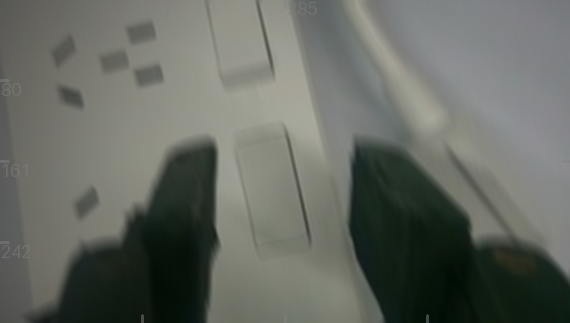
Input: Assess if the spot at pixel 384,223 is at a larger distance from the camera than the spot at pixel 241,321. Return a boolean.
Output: false
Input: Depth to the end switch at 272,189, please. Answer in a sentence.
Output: From where the picture was taken, the end switch at 272,189 is about 12.4cm away.
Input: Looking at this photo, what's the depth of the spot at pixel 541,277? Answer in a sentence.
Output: The spot at pixel 541,277 lies at roughly 6.8cm from the camera.
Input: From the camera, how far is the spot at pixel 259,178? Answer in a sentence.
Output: Along the camera's viewing axis, the spot at pixel 259,178 is 12.5cm out.
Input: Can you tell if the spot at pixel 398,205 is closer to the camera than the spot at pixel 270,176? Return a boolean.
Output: true
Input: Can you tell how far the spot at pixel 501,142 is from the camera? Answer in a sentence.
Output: From the look of it, the spot at pixel 501,142 is 14.5cm from the camera.
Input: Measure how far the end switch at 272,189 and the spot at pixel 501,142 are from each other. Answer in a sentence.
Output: The 3D distance between the end switch at 272,189 and the spot at pixel 501,142 comes to 6.9cm.
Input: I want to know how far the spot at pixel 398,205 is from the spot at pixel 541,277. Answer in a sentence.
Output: The real-world distance between the spot at pixel 398,205 and the spot at pixel 541,277 is approximately 2.1cm.
